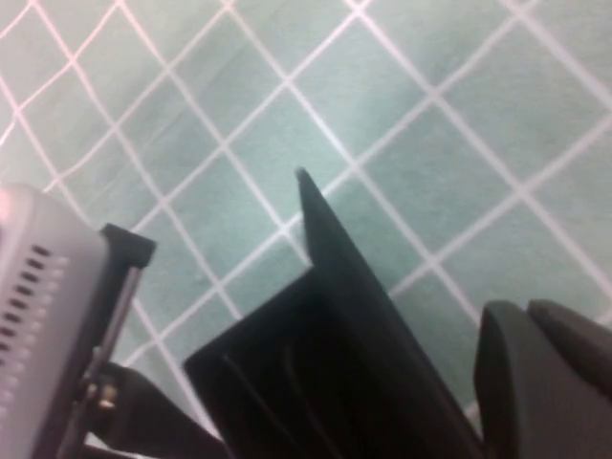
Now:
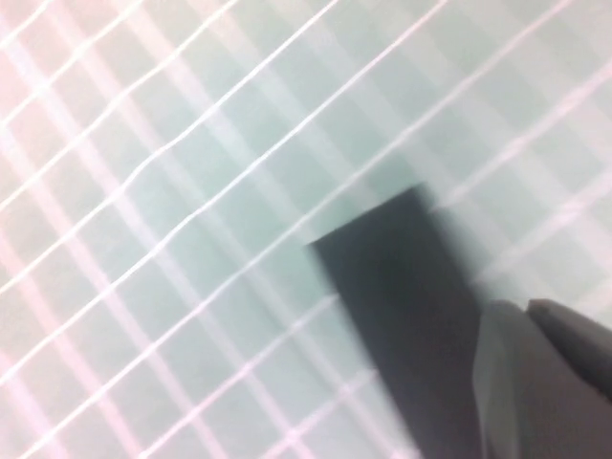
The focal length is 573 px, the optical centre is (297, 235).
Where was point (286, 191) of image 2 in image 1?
[211, 230]
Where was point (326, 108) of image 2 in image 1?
[268, 107]
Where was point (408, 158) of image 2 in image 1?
[381, 188]
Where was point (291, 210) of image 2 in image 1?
[216, 258]
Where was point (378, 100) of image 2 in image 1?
[341, 94]
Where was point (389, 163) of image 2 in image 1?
[352, 196]
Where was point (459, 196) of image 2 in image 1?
[456, 255]
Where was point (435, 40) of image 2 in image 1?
out of view
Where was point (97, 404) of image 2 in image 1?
out of view
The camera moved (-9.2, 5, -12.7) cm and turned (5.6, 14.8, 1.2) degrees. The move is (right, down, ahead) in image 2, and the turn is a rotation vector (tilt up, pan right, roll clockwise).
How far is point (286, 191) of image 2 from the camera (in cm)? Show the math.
Same point in image 1: (211, 230)
Lens distortion: small
Without the rotation = (211, 230) rotated by (-5.6, -14.8, -1.2) degrees = (49, 292)
Shift in x = 49 - 286 = -237 px
Pixels from centre = 49 - 297 = -248 px
Depth = (focal length × move right - pixels from centre × move ahead) / shift = (573 × (-9.2) - (-248) × (-12.7)) / (-237) = (-5271.6 - 3149.6) / (-237) = -8421.2 / (-237) = 35.5 cm
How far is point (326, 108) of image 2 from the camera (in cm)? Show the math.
Same point in image 1: (268, 107)
Lens distortion: small
Without the rotation = (268, 107) rotated by (-5.6, -14.8, -1.2) degrees = (114, 163)
Shift in x = 114 - 326 = -212 px
Pixels from centre = 114 - 297 = -183 px
Depth = (focal length × move right - pixels from centre × move ahead) / shift = (573 × (-9.2) - (-183) × (-12.7)) / (-212) = (-5271.6 - 2324.1) / (-212) = -7595.7 / (-212) = 35.8 cm
